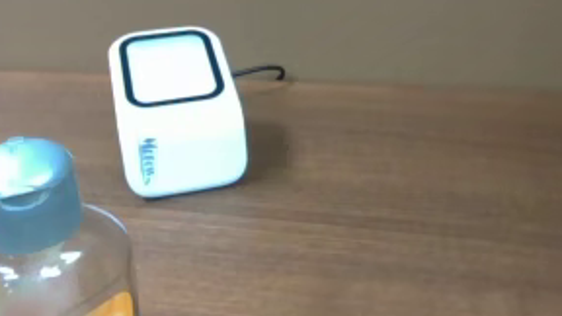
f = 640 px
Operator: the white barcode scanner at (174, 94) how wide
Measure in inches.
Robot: roughly 3.4 in
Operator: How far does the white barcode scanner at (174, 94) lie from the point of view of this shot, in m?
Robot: Close to 0.464 m.
